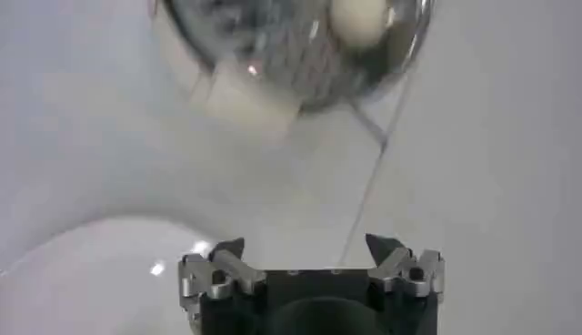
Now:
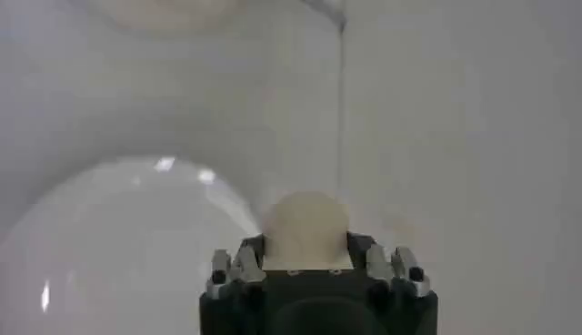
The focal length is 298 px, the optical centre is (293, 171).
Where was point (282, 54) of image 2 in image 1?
[322, 156]
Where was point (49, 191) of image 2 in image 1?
[73, 223]
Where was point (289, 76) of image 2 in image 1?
[322, 177]
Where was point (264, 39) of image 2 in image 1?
[311, 139]
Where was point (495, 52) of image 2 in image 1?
[512, 250]
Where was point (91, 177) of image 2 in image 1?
[115, 223]
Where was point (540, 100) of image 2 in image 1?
[542, 322]
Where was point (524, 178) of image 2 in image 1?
out of view
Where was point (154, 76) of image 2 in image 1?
[204, 147]
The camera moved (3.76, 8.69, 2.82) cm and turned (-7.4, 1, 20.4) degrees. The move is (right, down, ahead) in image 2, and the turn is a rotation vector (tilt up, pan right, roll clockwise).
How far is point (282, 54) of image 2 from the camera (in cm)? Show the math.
In image 1: (322, 156)
Lens distortion: small
With the camera's turn undone = (322, 156) rotated by (7.4, -1, -20.4) degrees = (303, 109)
Parallax in y = 109 - 54 = 55 px
Pixels from centre = 109 - 171 = -62 px
Depth = (focal length × move down - pixels from centre × move ahead) / parallax = (298 × 8.69 - (-62) × 2.82) / 55 = (2589.62 - (-174.84)) / 55 = 2764.46 / 55 = 50.3 cm
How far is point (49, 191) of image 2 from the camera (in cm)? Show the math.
In image 1: (73, 223)
Lens distortion: small
With the camera's turn undone = (73, 223) rotated by (7.4, -1, -20.4) degrees = (97, 258)
Parallax in y = 258 - 191 = 67 px
Pixels from centre = 258 - 171 = 87 px
Depth = (focal length × move down - pixels from centre × move ahead) / parallax = (298 × 8.69 - 87 × 2.82) / 67 = (2589.62 - 245.34) / 67 = 2344.28 / 67 = 35.0 cm
